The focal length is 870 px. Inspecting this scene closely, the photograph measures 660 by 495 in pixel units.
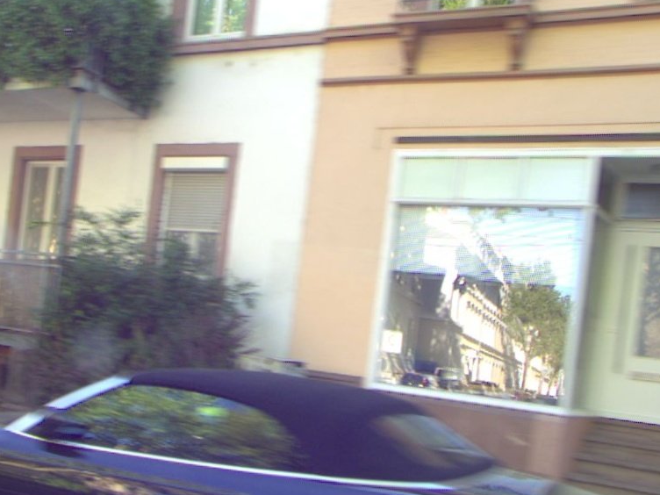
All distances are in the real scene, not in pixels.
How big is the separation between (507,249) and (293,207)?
2.65 meters

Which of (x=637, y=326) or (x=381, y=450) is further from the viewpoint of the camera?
(x=637, y=326)

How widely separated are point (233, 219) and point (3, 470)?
23.1 feet

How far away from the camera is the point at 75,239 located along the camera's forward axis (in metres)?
12.4

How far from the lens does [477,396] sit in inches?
392

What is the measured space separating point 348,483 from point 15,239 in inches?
408

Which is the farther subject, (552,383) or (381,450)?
(552,383)

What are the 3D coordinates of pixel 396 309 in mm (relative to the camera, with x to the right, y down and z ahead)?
(773, 732, 10744)

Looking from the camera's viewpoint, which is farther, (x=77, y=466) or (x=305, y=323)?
(x=305, y=323)

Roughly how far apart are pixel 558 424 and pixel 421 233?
258 cm

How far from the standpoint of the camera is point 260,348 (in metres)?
10.9

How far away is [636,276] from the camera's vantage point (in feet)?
34.2

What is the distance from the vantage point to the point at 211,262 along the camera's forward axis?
11545mm

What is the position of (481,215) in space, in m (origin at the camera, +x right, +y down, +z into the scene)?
(1.65, -0.32, 10.22)

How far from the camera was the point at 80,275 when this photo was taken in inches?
405

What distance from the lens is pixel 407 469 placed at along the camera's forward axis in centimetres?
385

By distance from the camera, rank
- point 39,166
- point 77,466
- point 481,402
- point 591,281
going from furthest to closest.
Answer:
point 39,166
point 591,281
point 481,402
point 77,466

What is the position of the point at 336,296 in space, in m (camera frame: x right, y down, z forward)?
(0.05, 0.57, 10.67)

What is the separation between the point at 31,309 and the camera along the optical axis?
10630mm

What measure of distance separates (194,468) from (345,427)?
0.79 m

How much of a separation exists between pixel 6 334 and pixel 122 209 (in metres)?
2.43

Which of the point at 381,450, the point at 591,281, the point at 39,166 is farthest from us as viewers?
the point at 39,166

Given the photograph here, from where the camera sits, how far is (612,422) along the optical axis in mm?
10173
